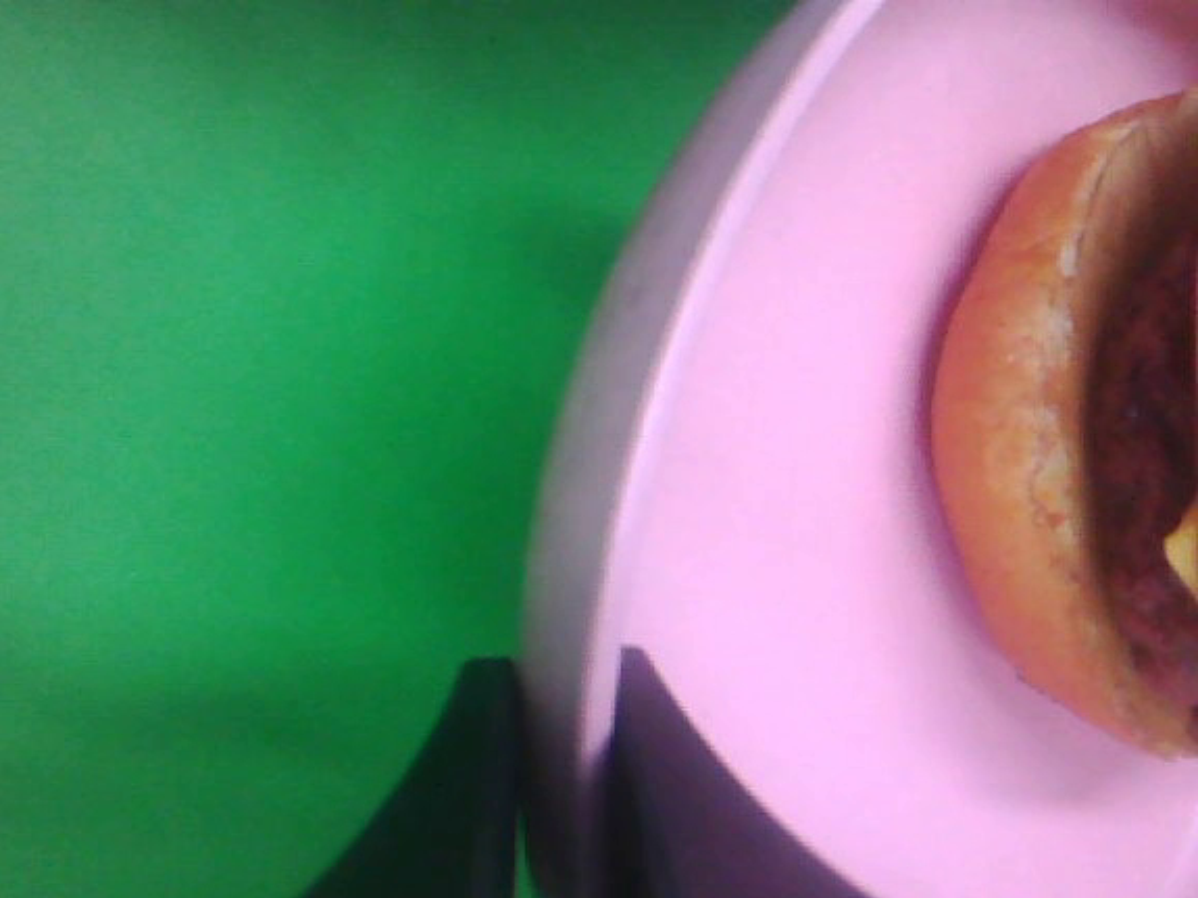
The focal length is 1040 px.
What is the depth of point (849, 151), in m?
0.14
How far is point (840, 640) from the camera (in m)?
0.16
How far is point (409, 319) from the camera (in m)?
0.24
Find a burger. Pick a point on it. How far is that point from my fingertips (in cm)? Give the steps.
Where the fingertips would meet: pixel (535, 734), depth ≈ 12.0 cm
Burger: pixel (1063, 478), depth ≈ 15.1 cm
Forward = object depth - fingertip depth = 15.1 - 12.0 = 3.1 cm
Right of the fingertips ≈ 7.6 cm
Down from the fingertips ≈ -2.9 cm
Total distance = sqrt(forward^2 + right^2 + down^2) = sqrt(3.1^2 + 7.6^2 + (-2.9)^2) = 8.7 cm
